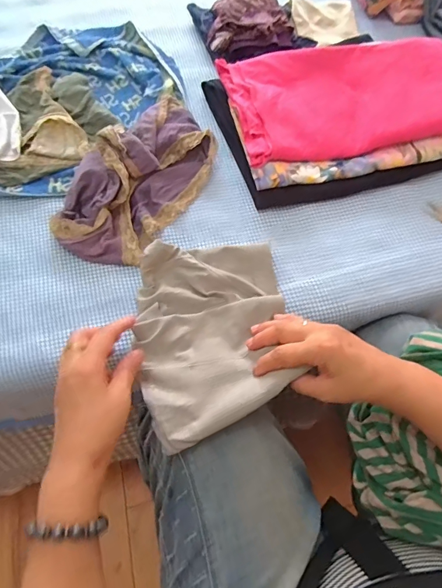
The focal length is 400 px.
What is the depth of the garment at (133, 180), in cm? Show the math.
Edges: (190, 112), (68, 250)
Physical size ≈ 24.6 cm
Size in pixels = √((190 - 68)² + (250 - 112)²) = 184 px
Depth = focal length · physical size / size in pixels = 400 · 24.6 / 184 = 53.5 cm
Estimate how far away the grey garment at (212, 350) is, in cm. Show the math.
Edges: (171, 244), (171, 455)
Physical size ≈ 23.2 cm
Size in pixels = 455 - 244 = 211 px
Depth = focal length · physical size / size in pixels = 400 · 23.2 / 211 = 44.0 cm
